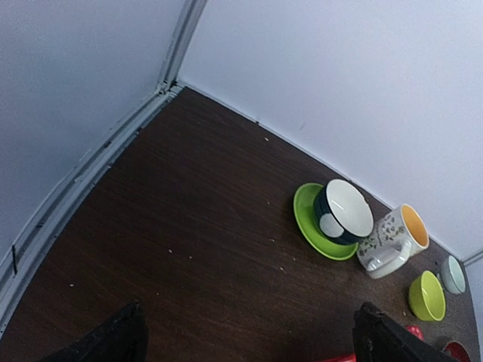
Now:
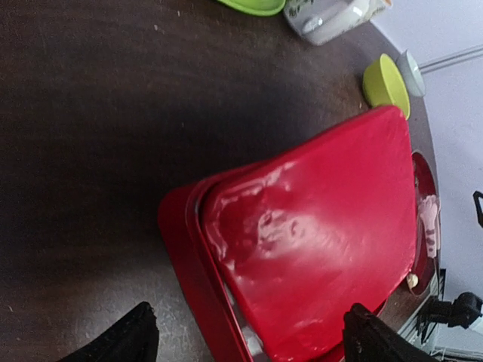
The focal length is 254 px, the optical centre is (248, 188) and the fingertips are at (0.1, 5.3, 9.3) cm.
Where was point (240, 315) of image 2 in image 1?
out of view
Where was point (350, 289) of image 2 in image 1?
out of view
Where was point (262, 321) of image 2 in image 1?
out of view
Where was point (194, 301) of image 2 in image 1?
out of view
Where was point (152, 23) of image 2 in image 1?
[279, 265]
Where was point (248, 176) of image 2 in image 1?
out of view
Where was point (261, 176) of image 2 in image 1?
out of view
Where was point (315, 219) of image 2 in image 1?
out of view
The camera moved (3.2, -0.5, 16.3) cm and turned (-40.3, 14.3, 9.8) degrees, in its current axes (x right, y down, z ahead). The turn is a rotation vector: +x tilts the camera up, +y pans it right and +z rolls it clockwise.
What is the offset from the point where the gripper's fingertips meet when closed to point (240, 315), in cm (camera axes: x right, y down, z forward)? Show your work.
Same point in image 1: out of view, so can't triangulate
Estimated depth ~ 13.1 cm
Right of the camera ~ -0.4 cm
Down from the camera ~ 7.1 cm
Offset = (right, down, depth) - fingertips = (-0.4, 7.1, 13.1) - (0.1, 5.3, 9.3) = (-0.5, 1.8, 3.8) cm
Would closing now pinch that exact spot? no
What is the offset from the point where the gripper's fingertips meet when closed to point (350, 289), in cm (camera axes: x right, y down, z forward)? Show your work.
Same point in image 1: out of view, so can't triangulate
Estimated depth ~ 17.7 cm
Right of the camera ~ 8.0 cm
Down from the camera ~ 7.9 cm
Offset = (right, down, depth) - fingertips = (8.0, 7.9, 17.7) - (0.1, 5.3, 9.3) = (7.9, 2.6, 8.4) cm
Would closing now pinch that exact spot? no
